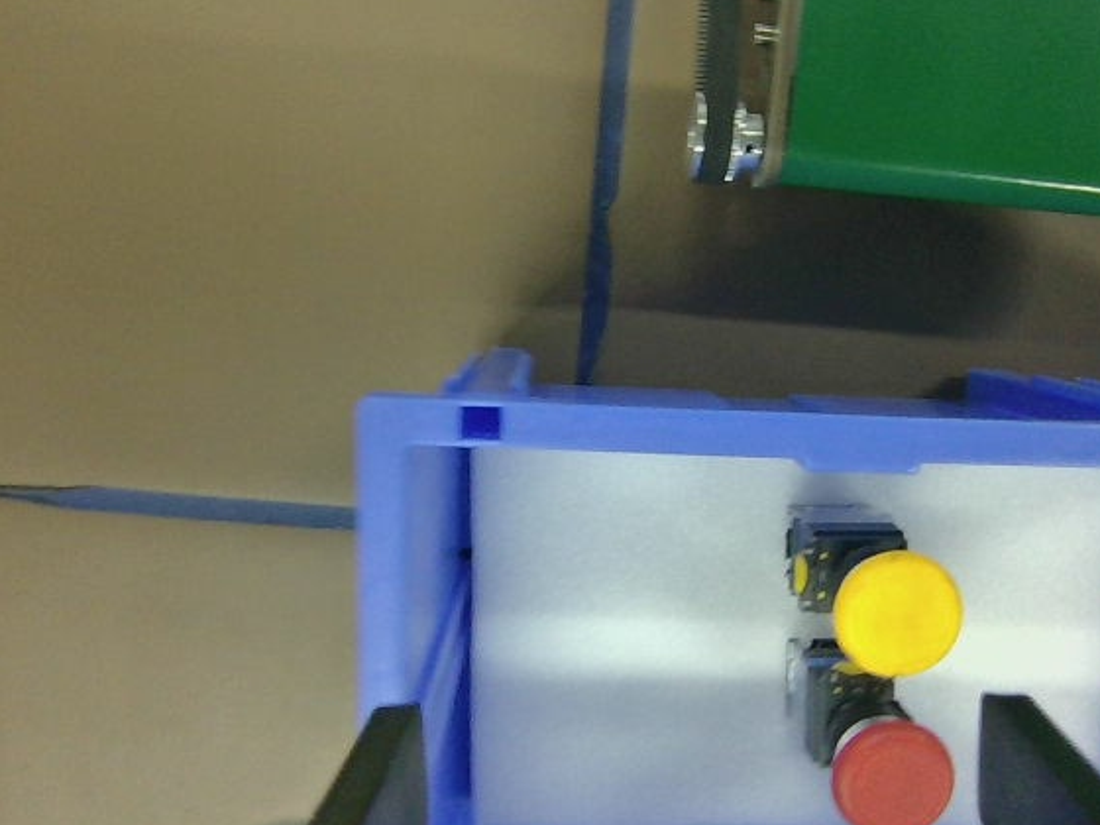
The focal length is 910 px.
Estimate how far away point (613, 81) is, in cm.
34.5
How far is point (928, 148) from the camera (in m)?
0.286
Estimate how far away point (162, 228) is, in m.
0.339
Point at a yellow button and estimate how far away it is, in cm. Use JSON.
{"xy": [896, 611], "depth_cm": 26.8}
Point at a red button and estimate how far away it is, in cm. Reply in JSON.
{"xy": [892, 776], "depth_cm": 27.4}
